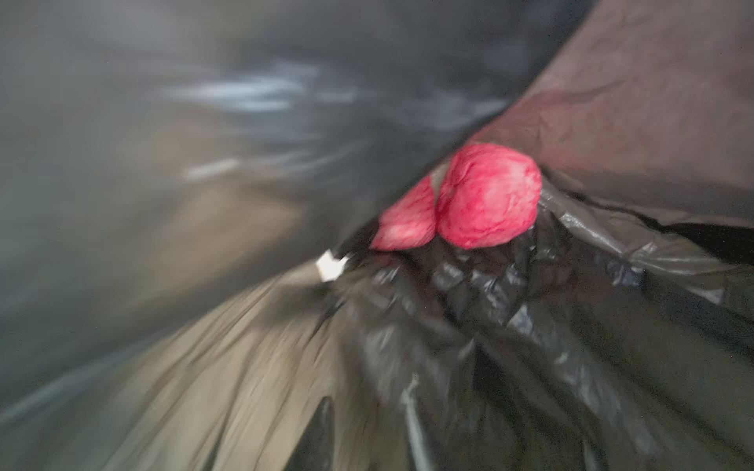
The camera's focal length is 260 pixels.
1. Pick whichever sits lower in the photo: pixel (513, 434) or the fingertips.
Pixel (513, 434).
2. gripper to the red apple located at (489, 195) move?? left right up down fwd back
7.7 cm to the right; 3.9 cm up; 11.1 cm forward.
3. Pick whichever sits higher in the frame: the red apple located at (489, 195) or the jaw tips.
The red apple located at (489, 195).
